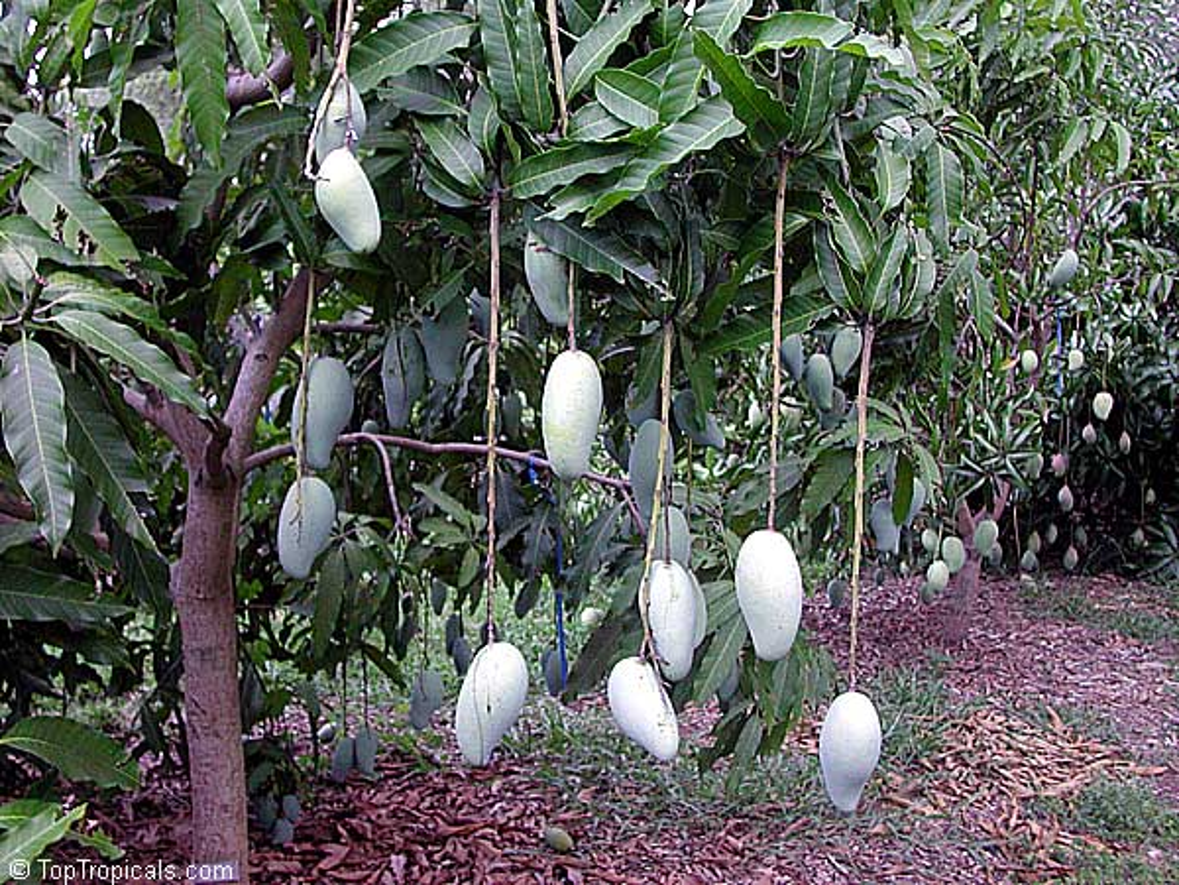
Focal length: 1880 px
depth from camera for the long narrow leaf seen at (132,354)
about 5.9 feet

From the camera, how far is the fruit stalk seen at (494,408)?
about 5.5 feet

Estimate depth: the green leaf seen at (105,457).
about 6.3 feet

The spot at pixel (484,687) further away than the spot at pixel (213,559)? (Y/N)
N

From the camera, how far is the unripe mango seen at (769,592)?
about 5.6 feet

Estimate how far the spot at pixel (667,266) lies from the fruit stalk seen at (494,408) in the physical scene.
about 0.9 feet

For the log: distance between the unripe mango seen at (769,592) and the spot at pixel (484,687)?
about 0.9 feet

